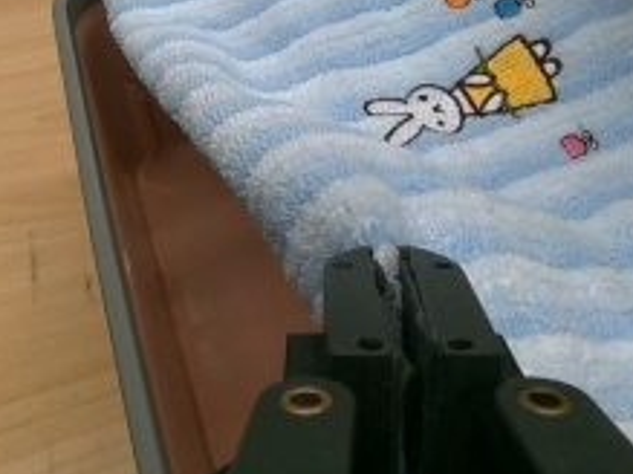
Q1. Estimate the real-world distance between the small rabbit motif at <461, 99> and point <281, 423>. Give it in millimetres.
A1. 141 millimetres

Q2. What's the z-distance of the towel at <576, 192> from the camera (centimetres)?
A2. 17.1 centimetres

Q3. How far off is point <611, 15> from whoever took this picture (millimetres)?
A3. 186 millimetres

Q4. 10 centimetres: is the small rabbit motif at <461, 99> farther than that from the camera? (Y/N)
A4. Y

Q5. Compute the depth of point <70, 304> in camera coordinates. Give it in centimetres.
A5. 24.4 centimetres

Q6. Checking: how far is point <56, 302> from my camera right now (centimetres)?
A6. 24.5 centimetres

